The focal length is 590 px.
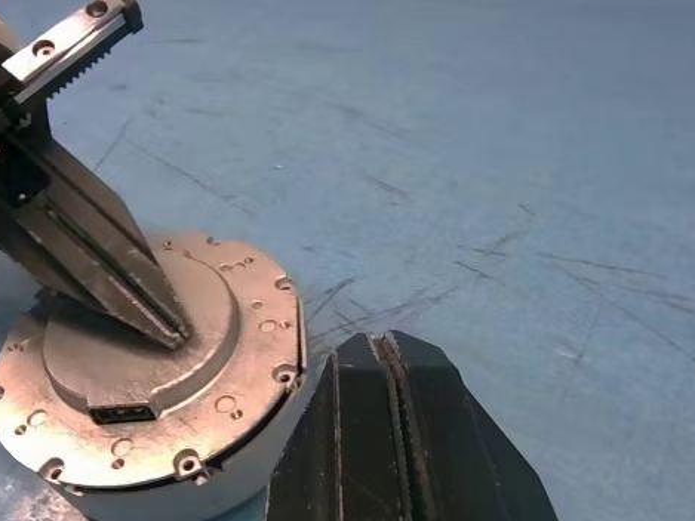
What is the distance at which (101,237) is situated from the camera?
15.8cm

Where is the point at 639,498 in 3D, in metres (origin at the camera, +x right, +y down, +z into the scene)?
(0.087, 0.071, 0.177)

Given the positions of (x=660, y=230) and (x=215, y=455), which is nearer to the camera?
(x=215, y=455)

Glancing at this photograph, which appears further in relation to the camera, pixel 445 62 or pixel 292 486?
pixel 445 62

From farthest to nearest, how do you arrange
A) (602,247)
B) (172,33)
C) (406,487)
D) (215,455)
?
(172,33), (602,247), (215,455), (406,487)

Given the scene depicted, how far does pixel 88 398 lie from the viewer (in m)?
0.150

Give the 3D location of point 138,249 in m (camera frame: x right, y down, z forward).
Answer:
(-0.058, -0.003, 0.160)

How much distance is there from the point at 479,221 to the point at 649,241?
0.069 meters

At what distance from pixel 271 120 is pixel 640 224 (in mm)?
192

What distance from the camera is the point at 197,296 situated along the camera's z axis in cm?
17.2

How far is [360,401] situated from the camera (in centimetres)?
7.4

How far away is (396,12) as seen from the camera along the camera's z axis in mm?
413

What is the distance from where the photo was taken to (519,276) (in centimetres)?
24.1

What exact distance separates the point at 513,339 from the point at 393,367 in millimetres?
149

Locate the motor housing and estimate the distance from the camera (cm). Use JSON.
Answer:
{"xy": [160, 498], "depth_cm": 14.5}

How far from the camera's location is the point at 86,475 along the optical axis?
0.142 metres

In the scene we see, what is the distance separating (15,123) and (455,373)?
0.145m

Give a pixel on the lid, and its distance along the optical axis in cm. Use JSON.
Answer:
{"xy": [145, 375], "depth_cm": 15.4}

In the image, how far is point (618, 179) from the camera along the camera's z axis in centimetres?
27.9
